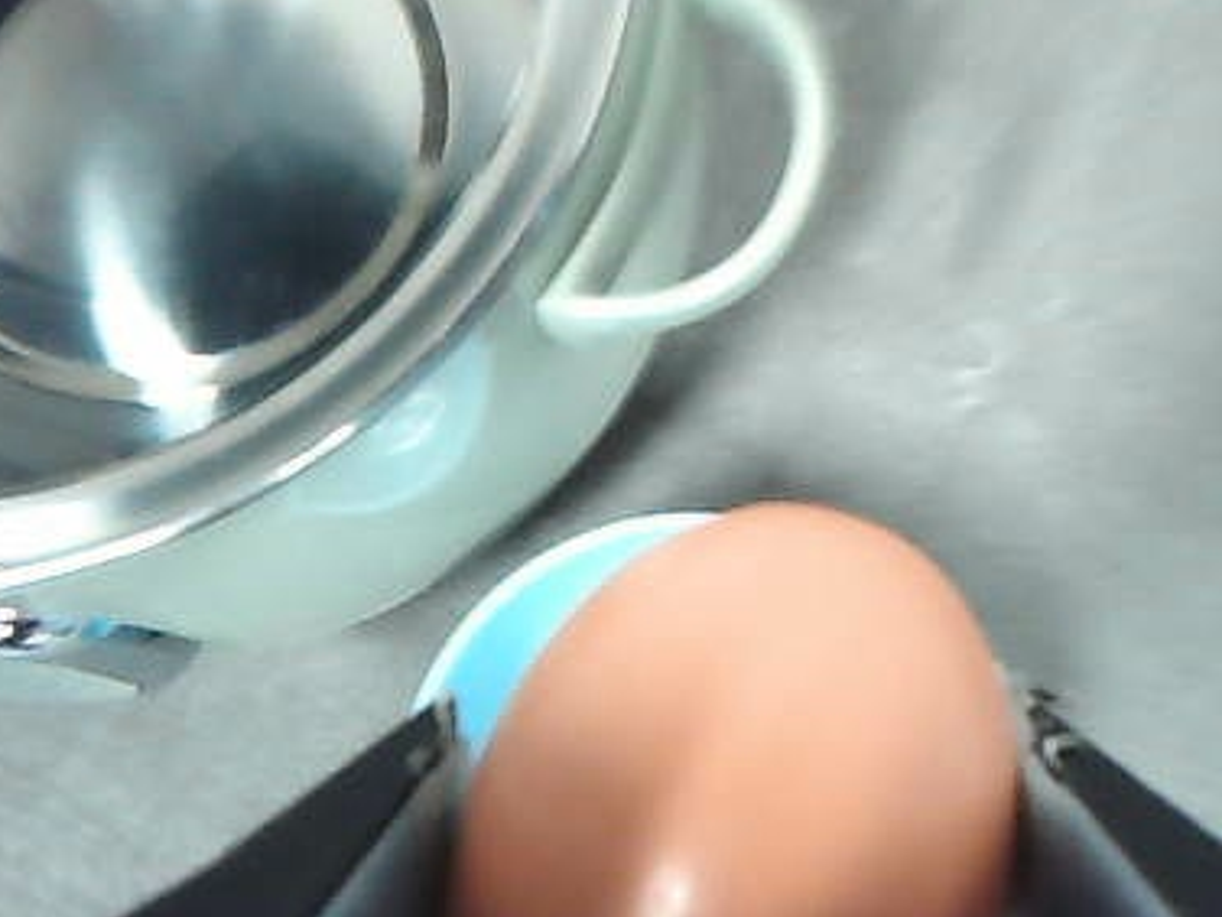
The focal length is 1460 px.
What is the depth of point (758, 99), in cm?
38.7
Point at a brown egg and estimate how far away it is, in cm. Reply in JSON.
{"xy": [729, 863], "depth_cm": 10.6}
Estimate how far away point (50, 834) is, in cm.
35.4
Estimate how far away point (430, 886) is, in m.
0.120
